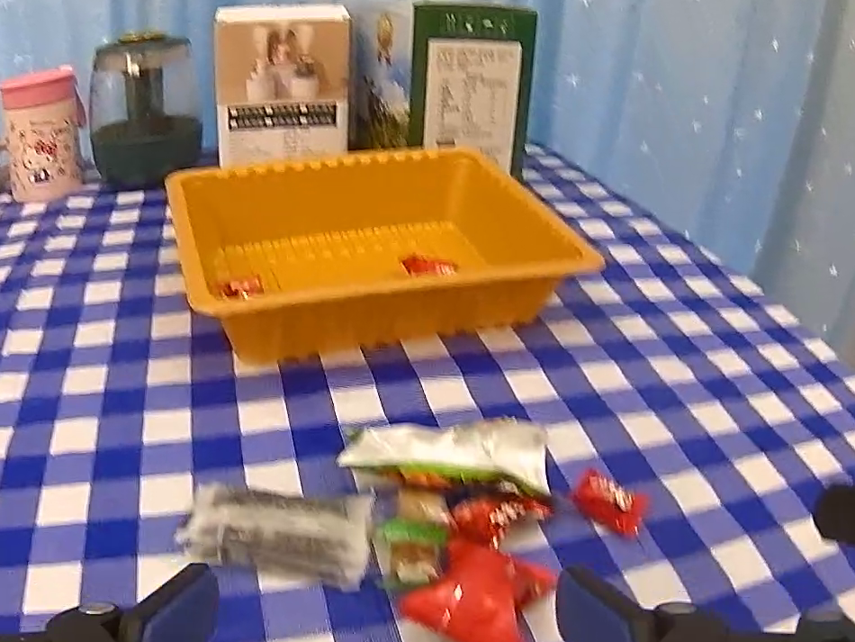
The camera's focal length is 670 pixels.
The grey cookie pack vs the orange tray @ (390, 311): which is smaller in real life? the grey cookie pack
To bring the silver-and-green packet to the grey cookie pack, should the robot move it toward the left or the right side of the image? left
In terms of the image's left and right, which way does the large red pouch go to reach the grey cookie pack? left
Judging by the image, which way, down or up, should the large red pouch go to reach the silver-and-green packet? up
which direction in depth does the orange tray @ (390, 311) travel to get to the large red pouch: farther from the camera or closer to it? closer
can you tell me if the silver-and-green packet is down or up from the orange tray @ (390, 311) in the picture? down
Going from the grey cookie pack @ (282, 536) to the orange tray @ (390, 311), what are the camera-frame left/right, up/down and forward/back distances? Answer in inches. right by 1.9 inches, up by 4.6 inches and forward by 5.0 inches
